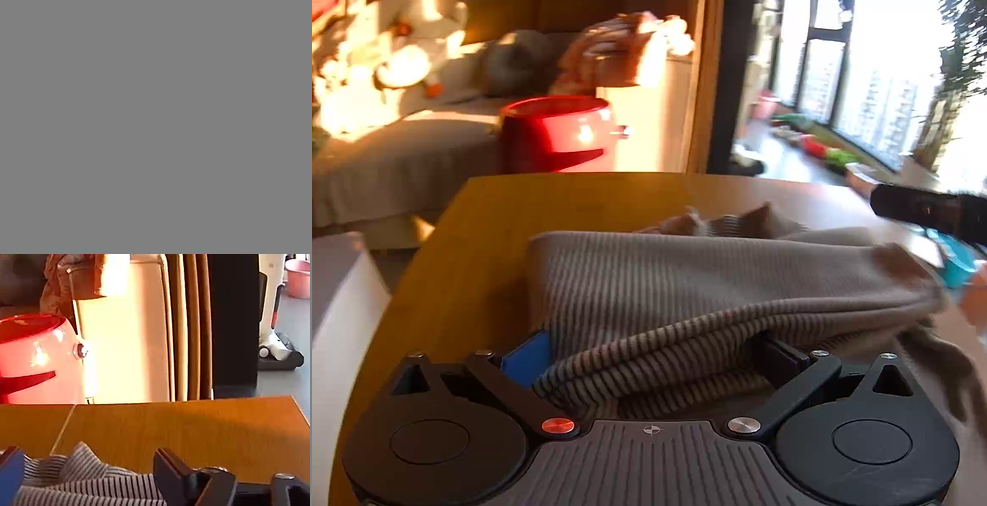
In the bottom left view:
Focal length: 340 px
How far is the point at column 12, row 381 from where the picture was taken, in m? 0.59 metres.
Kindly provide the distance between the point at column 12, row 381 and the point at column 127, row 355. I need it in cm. 35 centimetres.
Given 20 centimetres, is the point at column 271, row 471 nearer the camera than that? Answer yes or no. No.
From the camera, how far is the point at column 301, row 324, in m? 2.40 metres.
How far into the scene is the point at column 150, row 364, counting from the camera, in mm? 893 millimetres.
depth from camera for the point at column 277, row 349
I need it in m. 1.70 metres.
